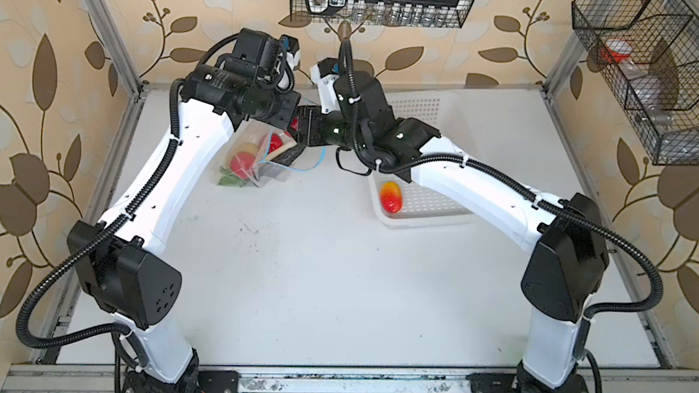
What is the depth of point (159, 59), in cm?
119.8
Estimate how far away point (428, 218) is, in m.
0.869
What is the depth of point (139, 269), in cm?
42.7
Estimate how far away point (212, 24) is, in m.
1.102
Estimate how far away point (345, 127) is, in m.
0.641
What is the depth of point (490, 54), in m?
1.173
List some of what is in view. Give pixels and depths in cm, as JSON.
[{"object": "red white item in basket", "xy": [618, 50], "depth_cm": 81.8}, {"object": "side wire basket", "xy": [661, 54], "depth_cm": 82.0}]
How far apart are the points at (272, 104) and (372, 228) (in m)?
0.427
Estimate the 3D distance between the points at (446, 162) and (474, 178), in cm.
3.9
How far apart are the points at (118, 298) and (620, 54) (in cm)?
92.2
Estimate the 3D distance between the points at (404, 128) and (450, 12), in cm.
37.2
